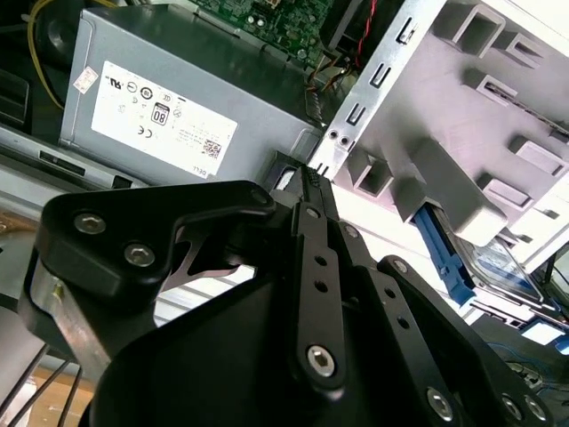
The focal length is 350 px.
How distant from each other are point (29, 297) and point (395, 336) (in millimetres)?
85

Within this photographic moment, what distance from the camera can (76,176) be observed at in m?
0.212

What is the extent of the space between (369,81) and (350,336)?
13.2cm

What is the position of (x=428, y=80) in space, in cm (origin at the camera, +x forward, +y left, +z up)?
(32.8, -13.6, 12.3)

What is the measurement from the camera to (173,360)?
5.9 cm

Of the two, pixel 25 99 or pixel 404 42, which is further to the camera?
pixel 25 99

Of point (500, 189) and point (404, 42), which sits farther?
point (500, 189)

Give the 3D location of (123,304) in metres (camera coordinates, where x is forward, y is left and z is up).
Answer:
(0.071, 0.033, -0.019)

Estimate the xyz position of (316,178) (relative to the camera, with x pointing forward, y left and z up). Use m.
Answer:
(0.160, -0.015, 0.015)

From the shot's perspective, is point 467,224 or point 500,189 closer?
point 467,224

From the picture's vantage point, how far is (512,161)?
36.4 cm

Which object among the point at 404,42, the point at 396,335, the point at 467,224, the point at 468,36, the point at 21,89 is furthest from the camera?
the point at 468,36

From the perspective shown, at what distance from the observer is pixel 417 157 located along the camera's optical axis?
362 millimetres

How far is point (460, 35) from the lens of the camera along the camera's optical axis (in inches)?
11.78

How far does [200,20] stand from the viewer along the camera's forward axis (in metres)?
0.301

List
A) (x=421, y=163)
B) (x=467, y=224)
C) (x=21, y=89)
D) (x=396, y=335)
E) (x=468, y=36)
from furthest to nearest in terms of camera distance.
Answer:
(x=421, y=163), (x=468, y=36), (x=467, y=224), (x=21, y=89), (x=396, y=335)

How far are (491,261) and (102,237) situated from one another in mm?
323

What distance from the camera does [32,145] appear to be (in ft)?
0.665

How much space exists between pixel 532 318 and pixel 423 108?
0.678ft

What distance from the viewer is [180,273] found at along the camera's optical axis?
0.314 feet

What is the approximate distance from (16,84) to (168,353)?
214 mm

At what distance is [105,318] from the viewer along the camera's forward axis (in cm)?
6.9

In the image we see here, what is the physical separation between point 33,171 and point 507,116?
39.8 cm
